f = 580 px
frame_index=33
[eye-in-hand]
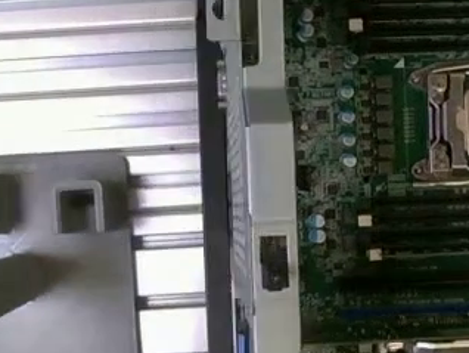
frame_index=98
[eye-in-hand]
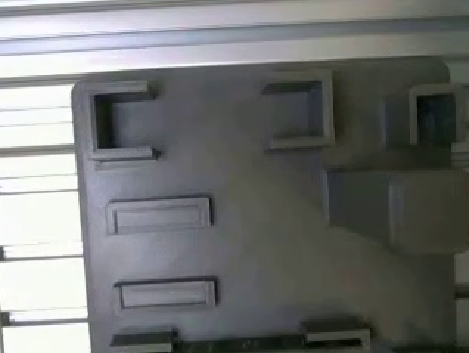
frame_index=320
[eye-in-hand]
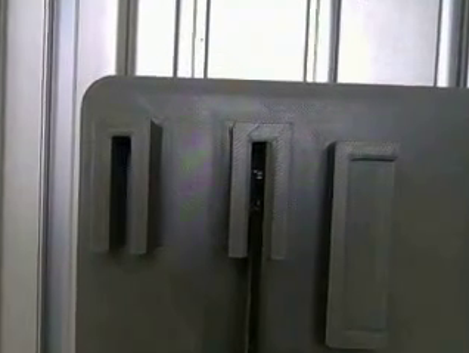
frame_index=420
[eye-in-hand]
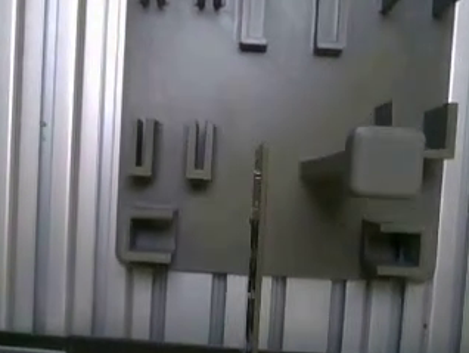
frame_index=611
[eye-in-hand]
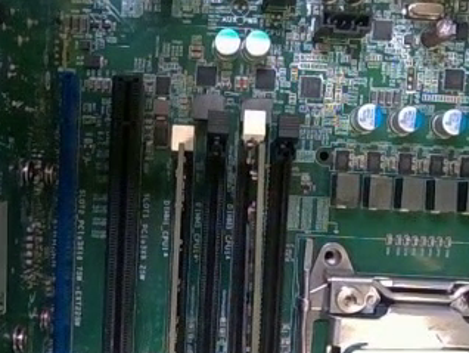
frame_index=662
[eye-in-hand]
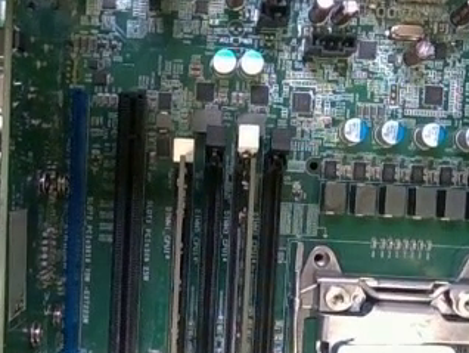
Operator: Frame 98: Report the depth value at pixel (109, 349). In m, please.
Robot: 0.310 metres.
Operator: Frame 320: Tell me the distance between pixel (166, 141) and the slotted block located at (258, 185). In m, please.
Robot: 0.032 metres.
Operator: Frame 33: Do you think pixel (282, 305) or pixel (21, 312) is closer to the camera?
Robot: Pixel (282, 305).
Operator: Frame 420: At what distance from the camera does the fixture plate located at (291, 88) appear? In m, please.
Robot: 0.376 metres.
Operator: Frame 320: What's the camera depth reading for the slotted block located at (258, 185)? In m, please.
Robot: 0.158 metres.
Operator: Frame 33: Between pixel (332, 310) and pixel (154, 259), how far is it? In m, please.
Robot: 0.118 metres.
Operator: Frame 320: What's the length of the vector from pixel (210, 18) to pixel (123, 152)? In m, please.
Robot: 0.054 metres.
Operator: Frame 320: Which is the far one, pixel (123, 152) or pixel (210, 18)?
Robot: Pixel (210, 18).
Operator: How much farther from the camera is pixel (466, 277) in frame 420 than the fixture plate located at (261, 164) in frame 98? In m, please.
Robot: 0.051 metres.
